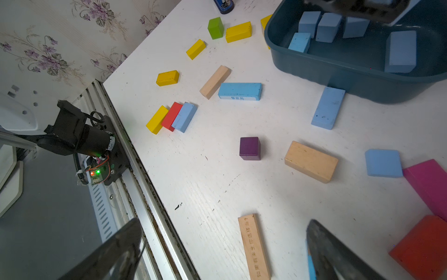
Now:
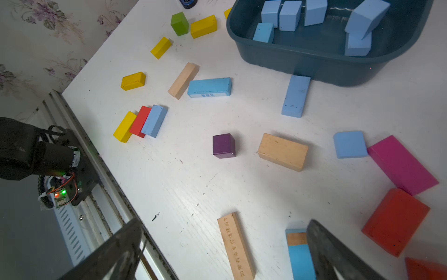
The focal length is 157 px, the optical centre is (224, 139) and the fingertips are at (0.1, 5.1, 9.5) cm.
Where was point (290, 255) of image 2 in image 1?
[308, 265]
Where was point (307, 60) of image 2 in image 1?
[343, 72]
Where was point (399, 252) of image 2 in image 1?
out of view
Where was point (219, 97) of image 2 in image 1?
[248, 101]
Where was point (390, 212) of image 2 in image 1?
[424, 239]
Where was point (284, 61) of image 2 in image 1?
[319, 72]
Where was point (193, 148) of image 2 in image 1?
[218, 147]
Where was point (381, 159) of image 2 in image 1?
[418, 182]
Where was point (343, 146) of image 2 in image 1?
[375, 164]
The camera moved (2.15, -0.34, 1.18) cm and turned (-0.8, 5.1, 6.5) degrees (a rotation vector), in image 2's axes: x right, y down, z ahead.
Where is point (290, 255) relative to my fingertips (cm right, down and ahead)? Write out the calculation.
In image 1: (308, 265)
Lens distortion: small
Without the rotation = (308, 265) rotated by (0.8, -5.1, -6.5) degrees = (303, 247)
Parallax in x = 303 - 290 = 13 px
Pixels from centre = 303 - 224 = 79 px
Depth = (focal length · move right - pixels from centre · move ahead) / parallax = (157 · 2.15 - 79 · 1.18) / 13 = (337.55 - 93.22) / 13 = 244.33 / 13 = 18.8 cm
Right of the camera ≈ 7.9 cm
Down from the camera ≈ 13.0 cm
Offset = (right, down, depth) - fingertips = (7.9, 13.0, 18.8) - (0.1, 5.1, 9.5) = (7.8, 7.9, 9.3) cm
Would the fingertips close on that exact spot? no
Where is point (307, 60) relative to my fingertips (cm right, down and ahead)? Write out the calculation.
In image 1: (343, 72)
Lens distortion: small
Without the rotation = (343, 72) rotated by (0.8, -5.1, -6.5) degrees = (315, 62)
Parallax in x = 315 - 307 = 8 px, too small to triangulate
Estimated depth ≈ 21.6 cm
Right of the camera ≈ 11.5 cm
Down from the camera ≈ -10.1 cm
Offset = (right, down, depth) - fingertips = (11.5, -10.1, 21.6) - (0.1, 5.1, 9.5) = (11.4, -15.2, 12.1) cm
Would the fingertips close on that exact spot? no
